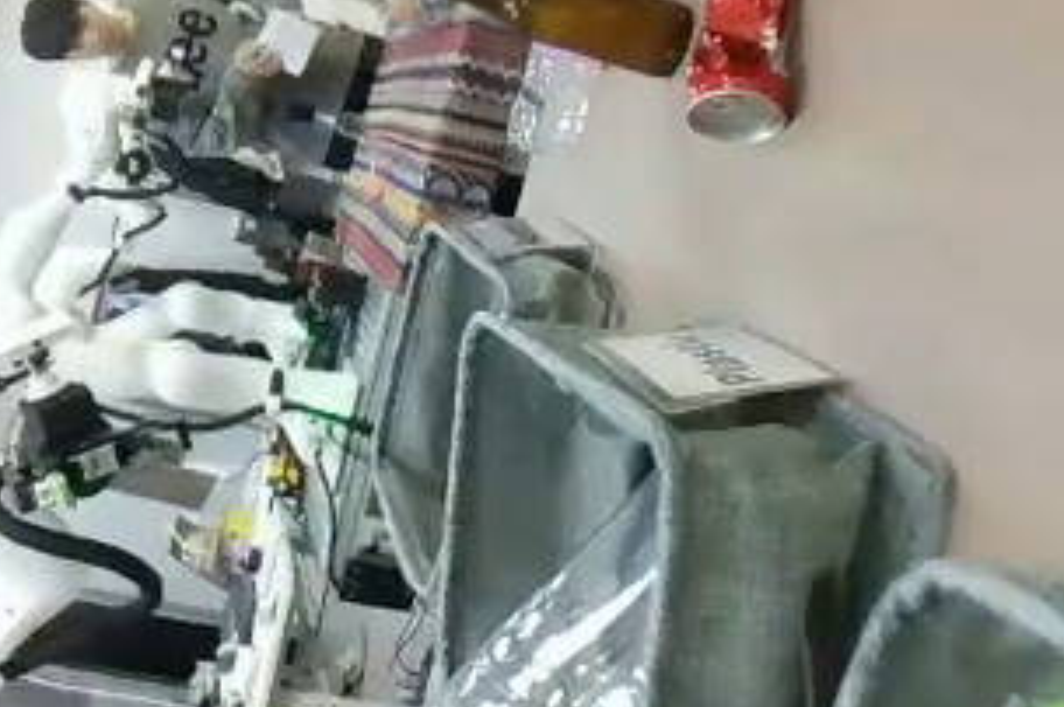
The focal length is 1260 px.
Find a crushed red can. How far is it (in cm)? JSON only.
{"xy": [740, 61], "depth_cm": 61.8}
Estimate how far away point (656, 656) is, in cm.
41.9
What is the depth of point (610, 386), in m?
0.48
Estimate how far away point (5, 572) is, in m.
1.01
